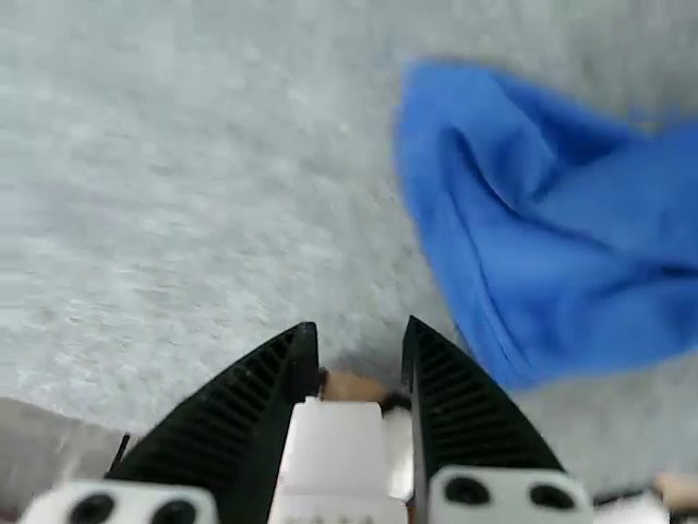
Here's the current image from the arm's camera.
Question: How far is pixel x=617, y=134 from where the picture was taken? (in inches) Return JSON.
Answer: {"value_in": 7.1}

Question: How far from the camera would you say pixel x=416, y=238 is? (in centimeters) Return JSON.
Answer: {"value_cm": 20.4}

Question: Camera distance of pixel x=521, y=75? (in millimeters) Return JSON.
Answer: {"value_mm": 169}

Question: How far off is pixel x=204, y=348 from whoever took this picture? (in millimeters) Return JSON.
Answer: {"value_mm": 234}

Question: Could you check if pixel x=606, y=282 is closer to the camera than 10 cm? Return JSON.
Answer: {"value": false}

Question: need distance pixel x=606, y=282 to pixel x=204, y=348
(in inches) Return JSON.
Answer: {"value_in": 7.2}

